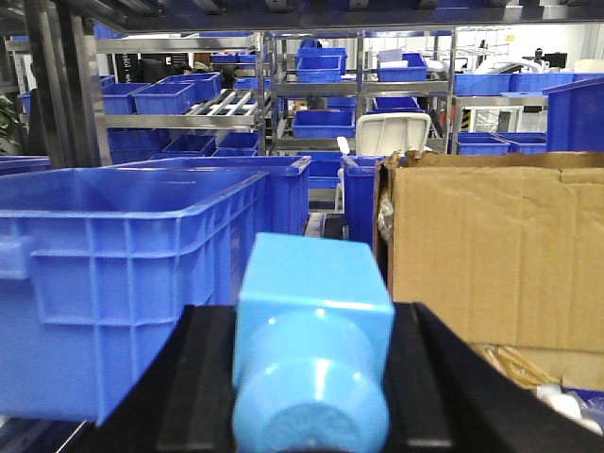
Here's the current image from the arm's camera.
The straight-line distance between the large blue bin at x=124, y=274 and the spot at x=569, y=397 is 38.3 centimetres.
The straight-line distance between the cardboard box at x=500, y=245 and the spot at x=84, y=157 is 89.0 centimetres.
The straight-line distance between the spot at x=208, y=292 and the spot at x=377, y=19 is 78.8 centimetres.
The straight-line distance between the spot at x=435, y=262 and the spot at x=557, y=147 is 76.8 centimetres.
